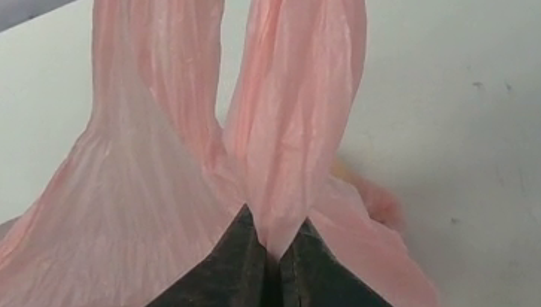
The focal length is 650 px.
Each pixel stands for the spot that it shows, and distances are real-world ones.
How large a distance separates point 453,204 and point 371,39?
0.116m

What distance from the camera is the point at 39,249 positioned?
204 millimetres

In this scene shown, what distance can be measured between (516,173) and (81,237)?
244 mm

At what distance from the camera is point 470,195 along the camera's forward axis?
1.173ft

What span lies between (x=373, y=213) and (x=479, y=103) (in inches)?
3.45

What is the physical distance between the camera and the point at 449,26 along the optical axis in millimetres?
386

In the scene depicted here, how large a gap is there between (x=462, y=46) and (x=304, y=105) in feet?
0.931

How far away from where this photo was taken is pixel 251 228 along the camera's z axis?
124 mm

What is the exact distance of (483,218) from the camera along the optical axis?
35.2 cm

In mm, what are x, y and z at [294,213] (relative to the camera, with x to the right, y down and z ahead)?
(5, 11, 122)

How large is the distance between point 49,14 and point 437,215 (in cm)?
34.1

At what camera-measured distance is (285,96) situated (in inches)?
4.86

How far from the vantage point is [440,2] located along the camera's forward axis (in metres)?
0.392

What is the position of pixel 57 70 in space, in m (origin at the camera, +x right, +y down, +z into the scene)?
(-0.162, -0.063, 0.495)

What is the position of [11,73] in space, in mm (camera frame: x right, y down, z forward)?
(-205, -63, 513)

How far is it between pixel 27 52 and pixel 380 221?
1.028ft

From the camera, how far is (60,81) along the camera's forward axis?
0.492 m

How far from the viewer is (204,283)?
0.315 feet
